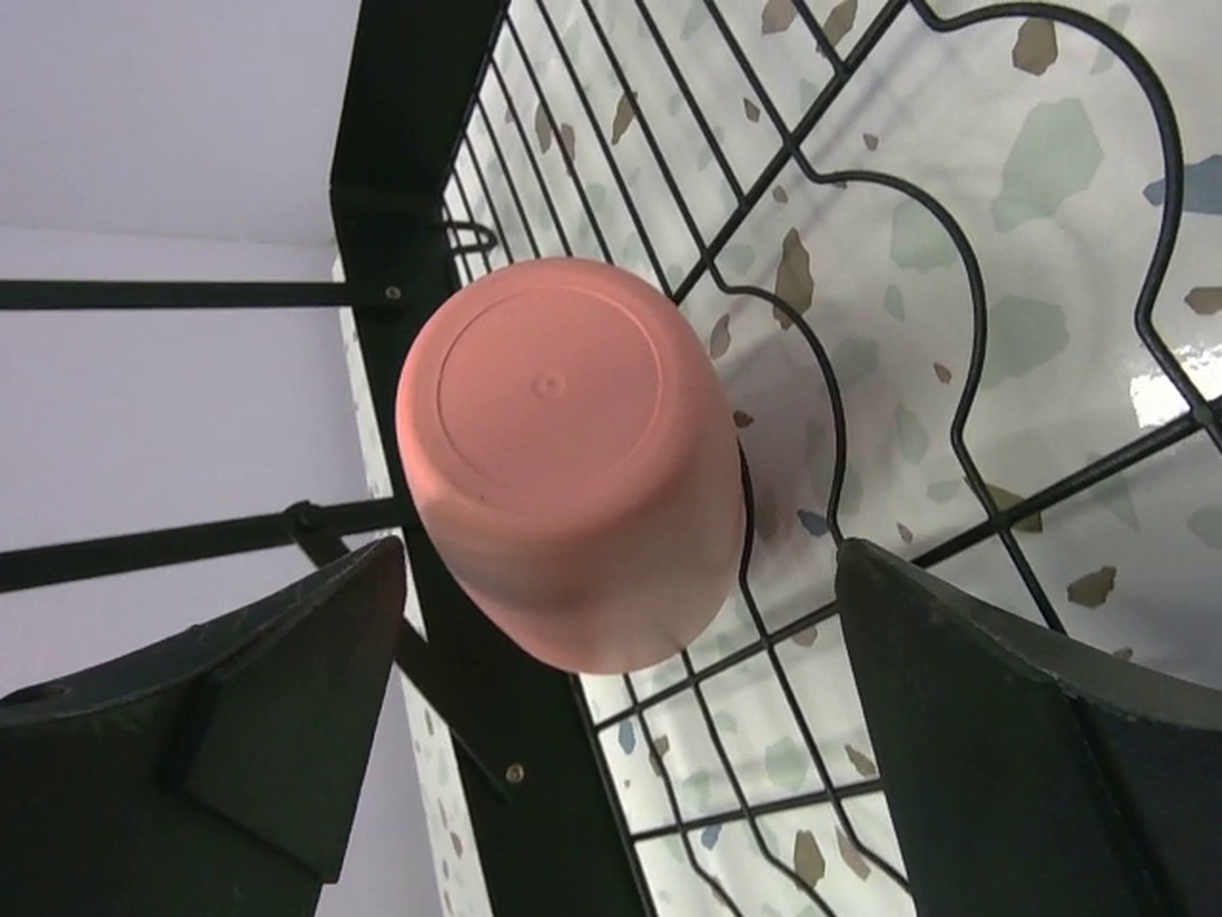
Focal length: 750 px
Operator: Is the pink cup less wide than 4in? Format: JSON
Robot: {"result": true}
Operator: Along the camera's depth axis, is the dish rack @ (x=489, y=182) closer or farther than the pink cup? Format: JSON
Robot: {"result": "farther"}
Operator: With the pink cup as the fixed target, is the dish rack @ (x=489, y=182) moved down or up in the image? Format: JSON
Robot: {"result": "down"}
